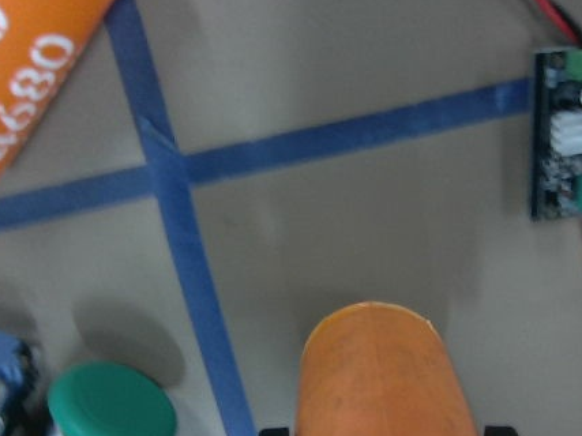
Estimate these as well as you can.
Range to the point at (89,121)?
18.6 cm.
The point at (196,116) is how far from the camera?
18.5 cm.
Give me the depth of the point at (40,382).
20.9 cm.
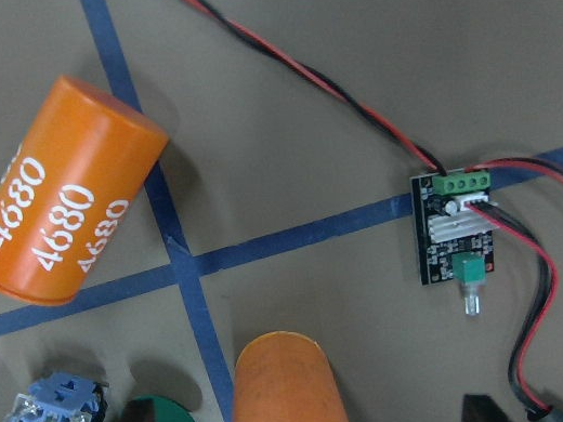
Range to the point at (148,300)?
23.1 cm.
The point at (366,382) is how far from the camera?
24.1 cm.
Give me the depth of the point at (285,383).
18.6 cm.
